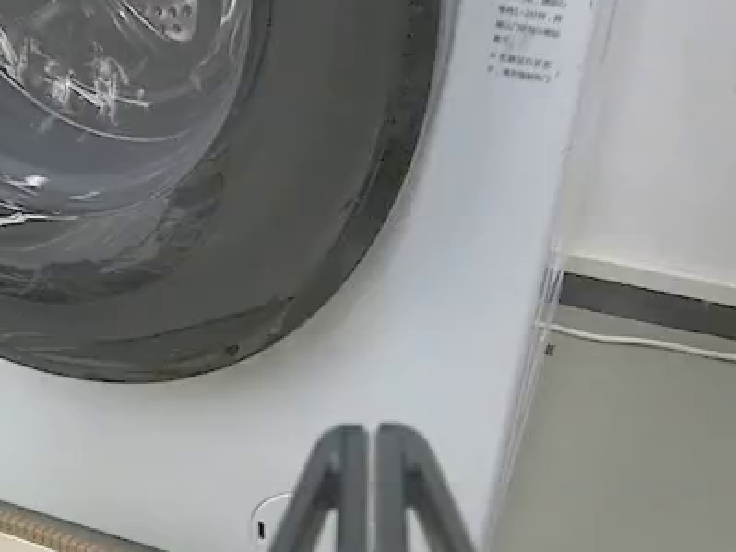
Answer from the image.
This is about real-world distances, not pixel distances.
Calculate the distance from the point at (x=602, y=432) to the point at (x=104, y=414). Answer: 50.9 cm
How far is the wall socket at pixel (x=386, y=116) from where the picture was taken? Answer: No wall socket in view, so I can't say.
